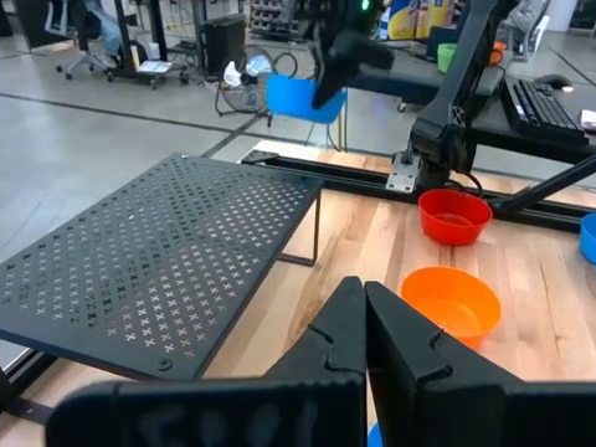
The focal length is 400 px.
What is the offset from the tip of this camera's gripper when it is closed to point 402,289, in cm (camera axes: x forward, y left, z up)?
(37.5, -11.0, -6.1)

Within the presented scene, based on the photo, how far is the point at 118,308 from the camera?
1.067 ft

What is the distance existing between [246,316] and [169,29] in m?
5.098

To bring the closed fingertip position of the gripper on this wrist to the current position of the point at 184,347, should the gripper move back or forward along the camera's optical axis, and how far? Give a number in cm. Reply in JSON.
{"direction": "forward", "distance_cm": 18.5}

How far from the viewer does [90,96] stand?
13.042ft

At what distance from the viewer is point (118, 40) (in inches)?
166.73

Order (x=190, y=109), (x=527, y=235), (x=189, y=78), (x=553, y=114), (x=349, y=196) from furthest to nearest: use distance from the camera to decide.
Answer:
(x=189, y=78) > (x=190, y=109) > (x=553, y=114) > (x=349, y=196) > (x=527, y=235)

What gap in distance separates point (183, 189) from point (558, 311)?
50.5 cm

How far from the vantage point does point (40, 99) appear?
3847 mm

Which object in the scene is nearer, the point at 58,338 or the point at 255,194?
the point at 58,338

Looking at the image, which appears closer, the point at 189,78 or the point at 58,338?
the point at 58,338

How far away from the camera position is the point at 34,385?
16.60 inches

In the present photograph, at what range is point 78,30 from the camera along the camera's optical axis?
4.306 meters

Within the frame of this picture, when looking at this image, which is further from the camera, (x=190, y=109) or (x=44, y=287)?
(x=190, y=109)

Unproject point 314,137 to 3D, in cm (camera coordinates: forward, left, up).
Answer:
(334.3, -14.6, 71.3)

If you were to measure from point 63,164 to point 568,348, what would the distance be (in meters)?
3.044

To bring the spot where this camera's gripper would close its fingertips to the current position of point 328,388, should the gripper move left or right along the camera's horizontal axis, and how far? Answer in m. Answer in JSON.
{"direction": "left", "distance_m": 0.017}

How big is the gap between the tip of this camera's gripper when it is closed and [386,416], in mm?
35

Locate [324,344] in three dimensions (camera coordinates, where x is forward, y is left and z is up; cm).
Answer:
(6.9, -0.5, -2.1)

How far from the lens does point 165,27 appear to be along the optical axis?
4.765 meters

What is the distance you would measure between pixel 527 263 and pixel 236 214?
1.466ft

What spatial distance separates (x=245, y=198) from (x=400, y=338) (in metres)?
0.413

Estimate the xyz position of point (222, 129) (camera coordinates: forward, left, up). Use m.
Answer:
(3.383, 0.610, 0.771)

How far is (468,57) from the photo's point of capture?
619 mm

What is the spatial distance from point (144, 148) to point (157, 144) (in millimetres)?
103

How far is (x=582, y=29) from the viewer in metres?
4.821

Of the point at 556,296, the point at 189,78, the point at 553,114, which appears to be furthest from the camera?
the point at 189,78
